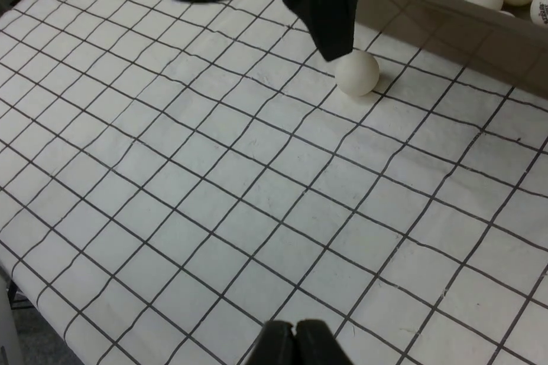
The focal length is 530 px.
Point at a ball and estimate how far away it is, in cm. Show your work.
Pixel: (356, 72)
Edge pixels: (337, 84), (377, 62)
Apparent size = sqrt((377 - 337)^2 + (84 - 62)^2) = 46 px
Real size ≈ 4.0 cm
Distance from the camera = focal length * real size / apparent size = 530 * 4.0 / 46 = 46.1 cm
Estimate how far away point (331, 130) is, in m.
0.49
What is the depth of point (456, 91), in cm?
48.0
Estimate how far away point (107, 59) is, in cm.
65.0
